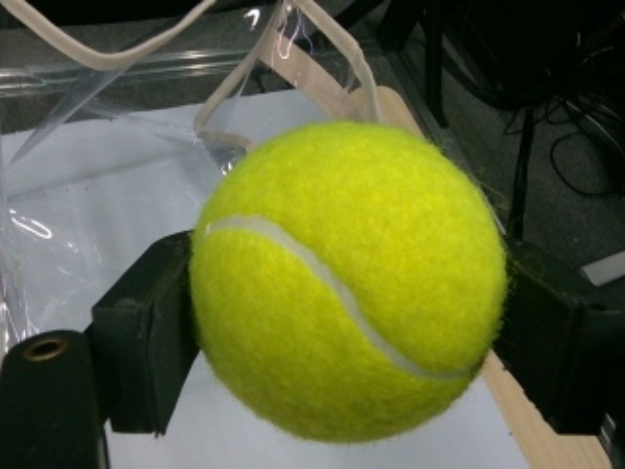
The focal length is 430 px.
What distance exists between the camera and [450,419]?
36.5cm

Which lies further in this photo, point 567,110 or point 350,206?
point 567,110

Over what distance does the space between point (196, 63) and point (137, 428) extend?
4.447ft

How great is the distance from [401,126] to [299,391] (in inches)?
19.47

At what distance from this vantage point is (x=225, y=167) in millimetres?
413

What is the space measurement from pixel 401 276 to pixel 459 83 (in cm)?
165.5

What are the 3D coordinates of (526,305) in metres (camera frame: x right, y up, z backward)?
(0.040, -0.013, -0.080)

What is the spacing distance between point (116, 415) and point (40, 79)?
136.9 centimetres

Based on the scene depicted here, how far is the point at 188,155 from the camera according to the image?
1.339 feet

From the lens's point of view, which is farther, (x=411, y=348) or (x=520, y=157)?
(x=520, y=157)

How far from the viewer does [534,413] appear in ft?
1.342

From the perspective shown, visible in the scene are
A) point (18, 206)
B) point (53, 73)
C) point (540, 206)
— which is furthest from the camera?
point (540, 206)

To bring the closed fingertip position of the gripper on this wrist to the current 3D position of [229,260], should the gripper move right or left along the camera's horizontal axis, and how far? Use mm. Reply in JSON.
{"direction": "left", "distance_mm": 20}

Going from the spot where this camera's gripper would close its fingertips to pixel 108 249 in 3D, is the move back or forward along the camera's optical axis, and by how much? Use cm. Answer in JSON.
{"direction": "forward", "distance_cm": 24.3}

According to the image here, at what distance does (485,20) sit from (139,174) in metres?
1.391

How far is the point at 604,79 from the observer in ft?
5.169

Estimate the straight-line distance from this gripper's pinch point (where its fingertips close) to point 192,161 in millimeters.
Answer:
328

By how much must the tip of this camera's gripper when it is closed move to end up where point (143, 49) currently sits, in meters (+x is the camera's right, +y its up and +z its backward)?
(-0.100, 0.108, -0.118)

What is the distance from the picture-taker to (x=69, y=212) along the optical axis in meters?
0.360

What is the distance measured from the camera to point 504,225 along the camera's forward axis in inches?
51.81

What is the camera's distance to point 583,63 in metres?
1.562

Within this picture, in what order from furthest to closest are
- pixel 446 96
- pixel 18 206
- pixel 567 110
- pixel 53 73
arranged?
pixel 567 110 > pixel 446 96 > pixel 53 73 > pixel 18 206

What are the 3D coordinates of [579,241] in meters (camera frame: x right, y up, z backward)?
(0.846, -0.022, -1.358)

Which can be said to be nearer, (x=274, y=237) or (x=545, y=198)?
(x=274, y=237)

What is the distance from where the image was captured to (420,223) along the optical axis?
0.220 feet

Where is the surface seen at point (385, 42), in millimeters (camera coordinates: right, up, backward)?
(254, 671, -1480)

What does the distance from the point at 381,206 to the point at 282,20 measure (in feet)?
0.961
